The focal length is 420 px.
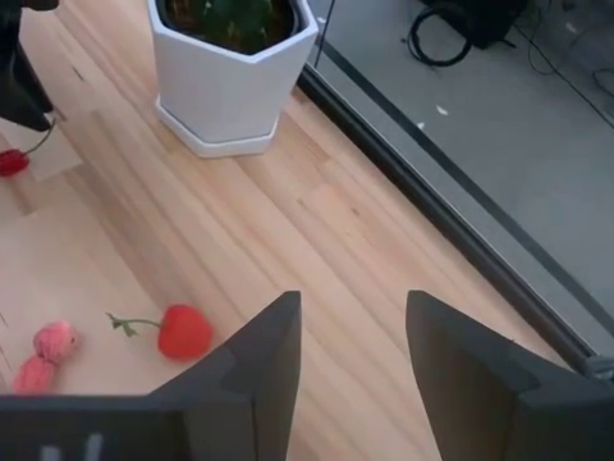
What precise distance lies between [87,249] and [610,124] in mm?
2566

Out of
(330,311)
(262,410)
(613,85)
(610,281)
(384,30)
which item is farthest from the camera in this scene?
(613,85)

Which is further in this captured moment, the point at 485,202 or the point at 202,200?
the point at 485,202

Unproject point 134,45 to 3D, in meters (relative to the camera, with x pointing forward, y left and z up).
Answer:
(0.473, 0.194, 0.208)

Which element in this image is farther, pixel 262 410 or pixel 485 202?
pixel 485 202

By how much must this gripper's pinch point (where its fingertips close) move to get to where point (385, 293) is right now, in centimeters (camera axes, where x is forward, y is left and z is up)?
(28.9, -6.2, -4.2)

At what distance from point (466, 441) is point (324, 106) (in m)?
0.45

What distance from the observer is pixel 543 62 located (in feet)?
7.32

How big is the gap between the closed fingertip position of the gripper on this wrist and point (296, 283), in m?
0.28

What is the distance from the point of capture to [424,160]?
5.473 ft

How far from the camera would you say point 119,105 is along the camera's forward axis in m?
0.43

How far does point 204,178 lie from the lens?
0.41 metres

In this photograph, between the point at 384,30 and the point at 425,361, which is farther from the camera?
the point at 384,30

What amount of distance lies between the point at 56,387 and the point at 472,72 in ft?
7.20

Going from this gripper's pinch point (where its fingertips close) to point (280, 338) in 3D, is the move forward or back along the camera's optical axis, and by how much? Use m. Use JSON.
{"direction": "back", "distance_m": 0.033}

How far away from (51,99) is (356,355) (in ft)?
1.25

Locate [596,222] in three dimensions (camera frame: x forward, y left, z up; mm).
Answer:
(1739, -1251, 36)

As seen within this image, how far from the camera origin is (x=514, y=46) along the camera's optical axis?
223.2 centimetres

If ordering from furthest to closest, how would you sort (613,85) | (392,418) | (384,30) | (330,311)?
1. (613,85)
2. (384,30)
3. (330,311)
4. (392,418)

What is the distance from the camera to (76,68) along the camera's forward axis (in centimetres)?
43.9

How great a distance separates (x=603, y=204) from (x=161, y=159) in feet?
6.63

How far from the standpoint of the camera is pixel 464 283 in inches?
16.69

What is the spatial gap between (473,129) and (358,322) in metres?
1.70

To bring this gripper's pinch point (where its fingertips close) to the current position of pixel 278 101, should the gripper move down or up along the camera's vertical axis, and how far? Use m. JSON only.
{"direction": "up", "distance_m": 0.138}

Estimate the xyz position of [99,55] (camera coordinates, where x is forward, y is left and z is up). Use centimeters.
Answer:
(45.4, 22.4, 18.9)

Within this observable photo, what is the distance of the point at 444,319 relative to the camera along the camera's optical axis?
0.279 feet

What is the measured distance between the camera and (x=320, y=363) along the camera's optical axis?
0.35m
